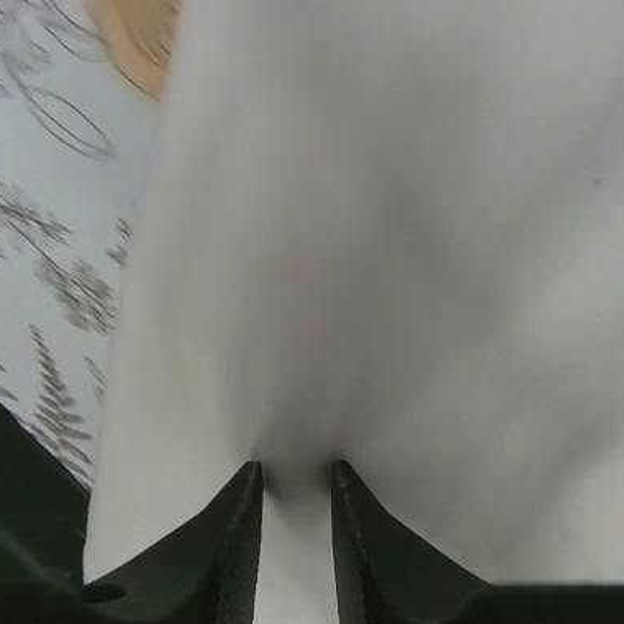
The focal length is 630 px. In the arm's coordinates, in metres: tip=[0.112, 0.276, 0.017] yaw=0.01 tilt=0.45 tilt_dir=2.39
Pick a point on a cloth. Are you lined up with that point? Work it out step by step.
Cloth: pixel (473, 250)
Spot straight below the gripper: (306, 454)
Error right in the picture ≈ 0.032 m
Error up in the picture ≈ 0.055 m
Picture right, in the arm's axes = (cos(yaw), sin(yaw)) = (cos(0.01), sin(0.01)) = (1.000, 0.010)
Picture up, in the arm's axes = (-sin(yaw), cos(yaw)) = (-0.010, 1.000)
Move = error right × picture right + error up × picture up = 0.032 × (1.000, 0.010) + 0.055 × (-0.010, 1.000) = (0.031, 0.055) m
New position = tip + move = (0.112, 0.276) + (0.031, 0.055) = (0.143, 0.331) m
Length of the move = √(0.031² + 0.055²) = 0.063 m
Lined up (within 0.02 m)? 0.063 ≥ 0.02, so no
